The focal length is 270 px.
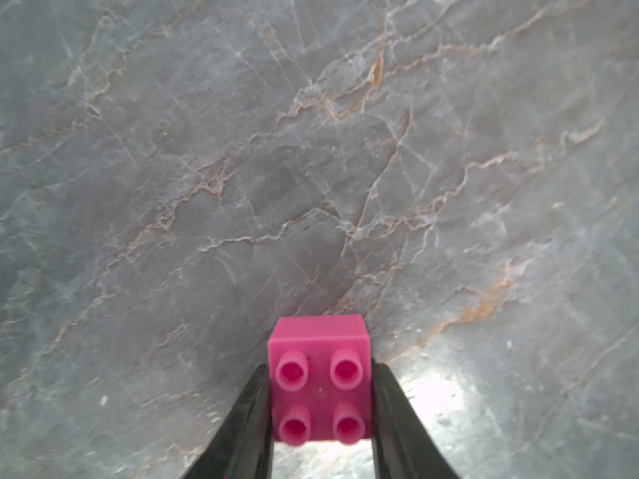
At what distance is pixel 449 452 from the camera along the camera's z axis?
0.107 meters

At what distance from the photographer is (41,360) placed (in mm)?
111

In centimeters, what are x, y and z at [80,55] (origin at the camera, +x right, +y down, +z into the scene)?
(-9.2, -6.6, 10.1)

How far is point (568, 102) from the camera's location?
99 mm

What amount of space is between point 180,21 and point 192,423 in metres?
0.154

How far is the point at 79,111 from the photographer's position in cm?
10.3

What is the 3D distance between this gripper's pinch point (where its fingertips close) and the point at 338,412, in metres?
0.016

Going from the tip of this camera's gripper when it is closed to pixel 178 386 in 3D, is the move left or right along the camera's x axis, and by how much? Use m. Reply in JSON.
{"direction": "left", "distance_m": 0.059}

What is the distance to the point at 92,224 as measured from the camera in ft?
0.354

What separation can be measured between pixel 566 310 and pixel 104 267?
0.606 feet

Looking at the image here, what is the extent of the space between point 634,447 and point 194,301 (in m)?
0.178

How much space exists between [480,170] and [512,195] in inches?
0.61

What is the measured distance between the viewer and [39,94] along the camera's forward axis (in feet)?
0.331

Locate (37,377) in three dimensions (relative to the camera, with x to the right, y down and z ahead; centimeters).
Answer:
(-11.7, 5.3, 11.1)

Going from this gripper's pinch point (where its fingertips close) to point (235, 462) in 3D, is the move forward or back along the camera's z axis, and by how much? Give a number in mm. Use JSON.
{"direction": "back", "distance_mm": 38}

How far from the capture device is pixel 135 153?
106 mm

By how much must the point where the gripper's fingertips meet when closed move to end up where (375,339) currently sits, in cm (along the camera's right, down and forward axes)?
(2.3, -1.1, 1.1)

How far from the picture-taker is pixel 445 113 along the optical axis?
10.2 cm

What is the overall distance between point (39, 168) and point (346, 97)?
0.125 metres

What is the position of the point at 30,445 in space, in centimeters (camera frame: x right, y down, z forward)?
(-12.0, 8.0, 11.2)

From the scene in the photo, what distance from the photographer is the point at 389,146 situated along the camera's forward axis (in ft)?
0.342
